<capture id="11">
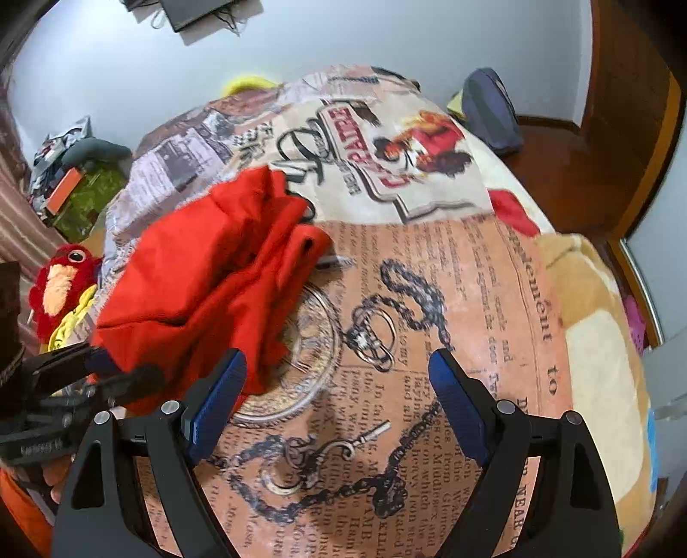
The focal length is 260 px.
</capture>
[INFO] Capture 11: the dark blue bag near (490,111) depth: 85.2 centimetres.
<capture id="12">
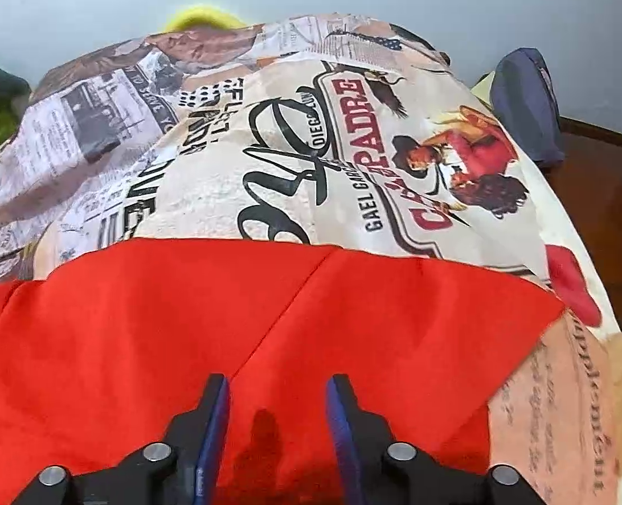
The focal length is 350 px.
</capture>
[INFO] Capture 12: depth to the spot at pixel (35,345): 16.8 centimetres.
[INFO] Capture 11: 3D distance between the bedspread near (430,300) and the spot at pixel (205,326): 18.0 centimetres.
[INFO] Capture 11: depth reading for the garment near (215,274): 18.1 centimetres.
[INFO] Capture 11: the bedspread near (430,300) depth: 21.5 centimetres.
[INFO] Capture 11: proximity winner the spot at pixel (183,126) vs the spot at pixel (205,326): The spot at pixel (205,326).
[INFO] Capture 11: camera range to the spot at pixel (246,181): 21.5 centimetres.
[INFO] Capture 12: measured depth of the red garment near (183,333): 16.5 centimetres.
